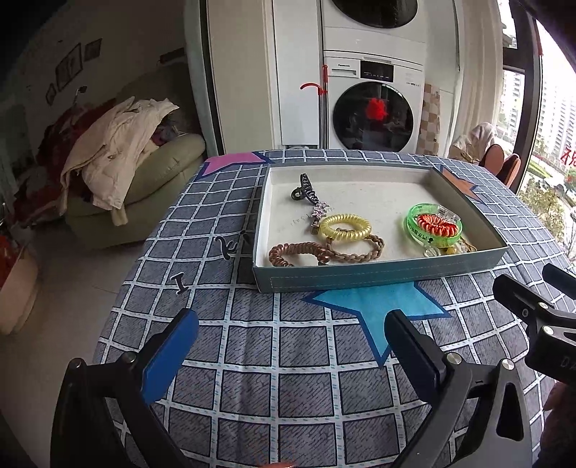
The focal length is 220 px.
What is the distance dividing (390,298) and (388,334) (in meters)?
0.10

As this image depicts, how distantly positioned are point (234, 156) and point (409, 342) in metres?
0.50

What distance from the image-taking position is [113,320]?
17.3cm

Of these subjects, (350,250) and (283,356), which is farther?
(350,250)

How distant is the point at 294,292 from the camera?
0.651 feet

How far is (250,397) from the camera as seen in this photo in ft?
0.43

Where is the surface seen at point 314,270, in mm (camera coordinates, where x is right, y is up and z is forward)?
(19, -20, 176)

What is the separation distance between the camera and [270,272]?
0.583 feet

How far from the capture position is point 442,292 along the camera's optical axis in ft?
0.60

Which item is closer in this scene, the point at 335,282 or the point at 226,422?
the point at 226,422

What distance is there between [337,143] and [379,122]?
29.7 centimetres

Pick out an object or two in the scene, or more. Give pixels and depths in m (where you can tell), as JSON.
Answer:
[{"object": "yellow coil tie", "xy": [345, 226]}, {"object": "brown coil tie", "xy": [297, 249]}, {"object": "grey-blue tray", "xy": [378, 279], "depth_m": 0.187}, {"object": "washing machine", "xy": [374, 115], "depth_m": 1.058}, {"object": "green bangle", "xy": [412, 226]}, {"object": "braided tie", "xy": [360, 248]}]

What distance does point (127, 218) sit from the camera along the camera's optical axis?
33.32 inches

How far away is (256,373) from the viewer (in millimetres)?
144

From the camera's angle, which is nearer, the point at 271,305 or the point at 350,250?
the point at 271,305

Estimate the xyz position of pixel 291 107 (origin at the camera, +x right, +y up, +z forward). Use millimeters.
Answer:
(8, 821, 1131)

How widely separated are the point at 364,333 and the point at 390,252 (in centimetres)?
10.0

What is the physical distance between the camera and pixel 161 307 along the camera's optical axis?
0.19 m
